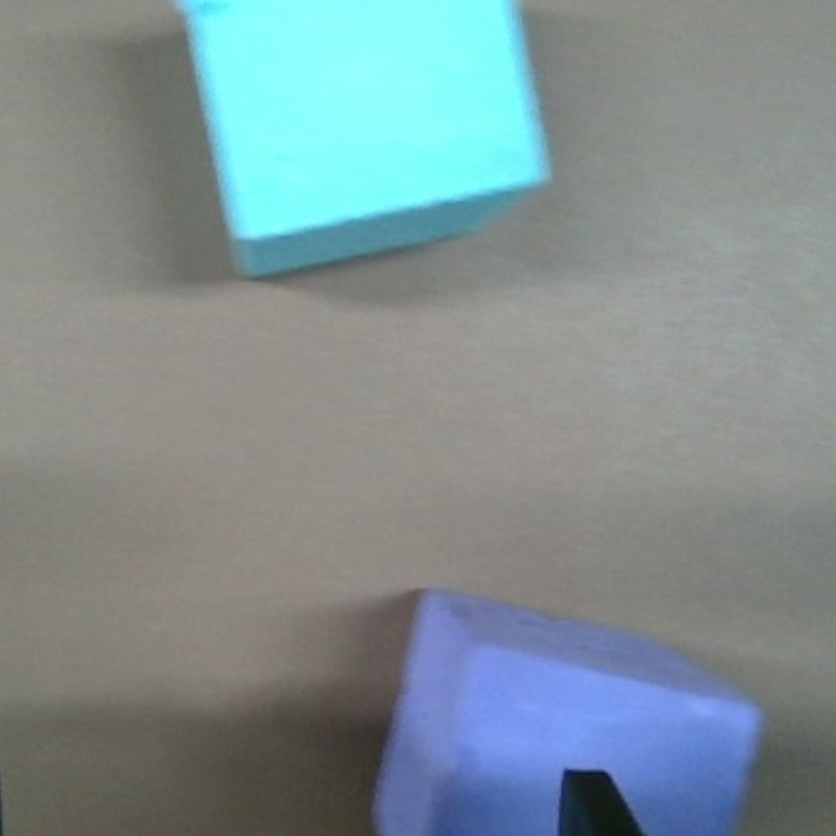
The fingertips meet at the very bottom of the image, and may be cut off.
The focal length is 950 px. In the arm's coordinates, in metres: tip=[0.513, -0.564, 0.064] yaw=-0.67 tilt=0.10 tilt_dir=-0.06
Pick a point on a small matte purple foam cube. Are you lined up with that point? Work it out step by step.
Small matte purple foam cube: at (516, 697)
Where the gripper would land: (275, 699)
Offset right in the picture ~ 0.046 m
Offset up in the picture ~ 0.015 m
Picture right, in the arm's axes = (cos(yaw), sin(yaw)) = (cos(-0.67), sin(-0.67)) = (0.784, -0.621)
Picture up, in the arm's axes = (-sin(yaw), cos(yaw)) = (0.621, 0.784)
Move = offset right * picture right + offset up * picture up = 0.046 * (0.784, -0.621) + 0.015 * (0.621, 0.784) = (0.045, -0.017) m
Target = tip + move = (0.513, -0.564) + (0.045, -0.017) = (0.558, -0.581) m
Length of the move = sqrt(0.045**2 + (-0.017)**2) = 0.048 m
Lined up (within 0.02 m)? 0.048 >= 0.02, so no
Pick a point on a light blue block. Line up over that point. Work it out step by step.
Light blue block: at (346, 3)
Where the gripper would land: (275, 699)
Offset right in the picture ~ 0.015 m
Offset up in the picture ~ 0.145 m
Picture right, in the arm's axes = (cos(yaw), sin(yaw)) = (cos(-0.67), sin(-0.67)) = (0.784, -0.621)
Picture up, in the arm's axes = (-sin(yaw), cos(yaw)) = (0.621, 0.784)
Move = offset right * picture right + offset up * picture up = 0.015 * (0.784, -0.621) + 0.145 * (0.621, 0.784) = (0.102, 0.104) m
Target = tip + move = (0.513, -0.564) + (0.102, 0.104) = (0.615, -0.460) m
Length of the move = sqrt(0.102**2 + 0.104**2) = 0.146 m
Lined up before moving (within 0.02 m)? 0.146 >= 0.02, so no
